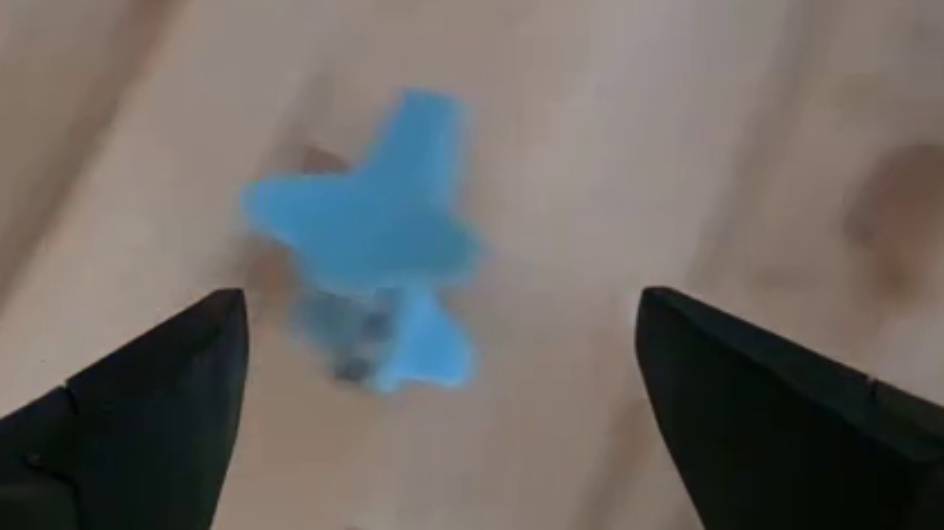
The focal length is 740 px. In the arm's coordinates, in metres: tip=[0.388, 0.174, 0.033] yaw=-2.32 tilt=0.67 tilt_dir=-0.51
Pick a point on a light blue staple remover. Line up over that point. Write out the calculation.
Light blue staple remover: at (367, 257)
Spot straight below the gripper: (475, 337)
Error right in the image ≈ -0.013 m
Error up in the image ≈ 0.008 m
Image right, in the arm's axes = (cos(yaw), sin(yaw)) = (cos(-2.32), sin(-2.32)) = (-0.681, -0.732)
Image up, in the arm's axes = (-sin(yaw), cos(yaw)) = (0.732, -0.681)
Move = error right * image right + error up * image up = -0.013 * (-0.681, -0.732) + 0.008 * (0.732, -0.681) = (0.015, 0.004) m
Target = tip + move = (0.388, 0.174) + (0.015, 0.004) = (0.403, 0.178) m
Length of the move = sqrt(0.015^2 + 0.004^2) = 0.016 m
Lined up before the move (within 0.02 m)? 0.016 < 0.02, so yes
